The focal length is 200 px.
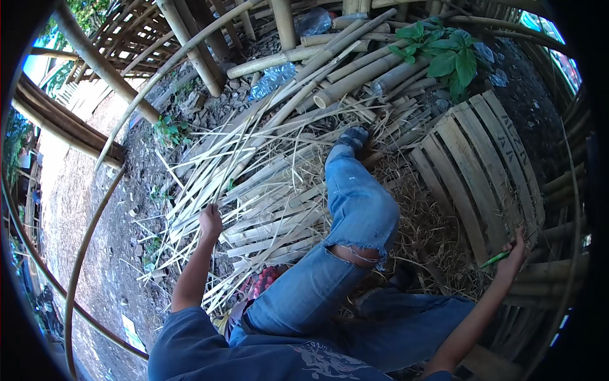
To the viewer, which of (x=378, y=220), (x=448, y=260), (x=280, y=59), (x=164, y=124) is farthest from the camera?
(x=280, y=59)

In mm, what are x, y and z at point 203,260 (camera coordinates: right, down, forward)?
(-255, 204, 438)

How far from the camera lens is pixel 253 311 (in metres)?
0.360

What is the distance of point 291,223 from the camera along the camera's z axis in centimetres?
73.9

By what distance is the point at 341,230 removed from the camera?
1.098 feet

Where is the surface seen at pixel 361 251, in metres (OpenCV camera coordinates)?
(0.100, 0.113, 0.296)

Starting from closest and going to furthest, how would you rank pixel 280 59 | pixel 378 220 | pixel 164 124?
1. pixel 378 220
2. pixel 164 124
3. pixel 280 59

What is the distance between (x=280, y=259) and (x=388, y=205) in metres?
0.546

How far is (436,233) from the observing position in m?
0.588

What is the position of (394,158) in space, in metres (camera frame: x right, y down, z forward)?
(0.406, -0.102, 0.768)

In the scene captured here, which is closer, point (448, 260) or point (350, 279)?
point (350, 279)

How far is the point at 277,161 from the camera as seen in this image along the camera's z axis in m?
0.842

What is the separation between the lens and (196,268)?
1.287 ft

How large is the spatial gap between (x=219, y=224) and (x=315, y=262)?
37.8 centimetres

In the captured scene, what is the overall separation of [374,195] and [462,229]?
0.560 meters

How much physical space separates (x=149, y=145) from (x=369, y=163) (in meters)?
1.413

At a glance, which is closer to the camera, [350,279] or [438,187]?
[350,279]

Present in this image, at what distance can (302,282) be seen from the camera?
0.328 m

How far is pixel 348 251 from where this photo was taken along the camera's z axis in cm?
30.3

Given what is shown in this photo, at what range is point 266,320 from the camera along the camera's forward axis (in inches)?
12.94

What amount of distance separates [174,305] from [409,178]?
88.1cm

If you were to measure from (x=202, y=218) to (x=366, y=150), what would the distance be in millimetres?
668

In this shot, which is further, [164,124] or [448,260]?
[164,124]
